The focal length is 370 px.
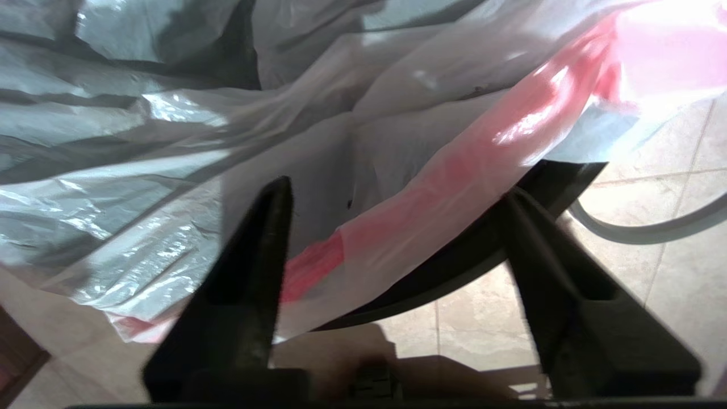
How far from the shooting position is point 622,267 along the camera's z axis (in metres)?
0.50

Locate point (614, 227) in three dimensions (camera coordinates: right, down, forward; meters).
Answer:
(0.318, 0.029, 0.462)

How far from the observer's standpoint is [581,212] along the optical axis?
0.45m

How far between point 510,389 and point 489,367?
87 mm

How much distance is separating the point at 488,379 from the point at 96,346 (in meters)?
0.63

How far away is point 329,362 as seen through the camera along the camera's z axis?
0.59 meters

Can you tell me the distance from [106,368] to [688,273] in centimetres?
89.3

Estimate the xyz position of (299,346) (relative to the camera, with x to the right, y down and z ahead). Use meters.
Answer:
(-0.103, 0.221, 0.571)

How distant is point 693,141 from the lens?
0.40 metres

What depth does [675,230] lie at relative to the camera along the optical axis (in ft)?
1.53

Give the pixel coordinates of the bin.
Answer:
(454, 267)

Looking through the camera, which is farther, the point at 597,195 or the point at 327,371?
the point at 327,371

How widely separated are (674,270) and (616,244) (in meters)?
0.11

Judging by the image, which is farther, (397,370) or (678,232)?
(397,370)

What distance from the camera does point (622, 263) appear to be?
49.3 centimetres

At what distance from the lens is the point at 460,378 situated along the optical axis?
0.61m

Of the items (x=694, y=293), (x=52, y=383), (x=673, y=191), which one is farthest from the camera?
(x=52, y=383)

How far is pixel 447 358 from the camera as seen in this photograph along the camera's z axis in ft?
1.93
